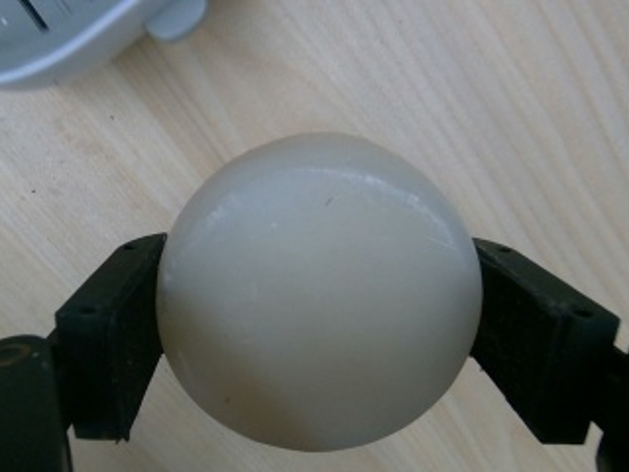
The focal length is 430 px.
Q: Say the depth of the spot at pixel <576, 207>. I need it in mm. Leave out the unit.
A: 208
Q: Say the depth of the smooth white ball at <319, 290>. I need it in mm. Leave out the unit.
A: 78
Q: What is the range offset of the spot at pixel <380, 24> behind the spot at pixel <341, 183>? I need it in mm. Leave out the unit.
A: 98
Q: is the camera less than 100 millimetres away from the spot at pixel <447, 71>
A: no
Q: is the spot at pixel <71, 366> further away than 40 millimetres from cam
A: yes
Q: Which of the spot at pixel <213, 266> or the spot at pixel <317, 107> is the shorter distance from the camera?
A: spot at pixel <213, 266>
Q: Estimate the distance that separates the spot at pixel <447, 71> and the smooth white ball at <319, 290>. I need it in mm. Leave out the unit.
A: 140
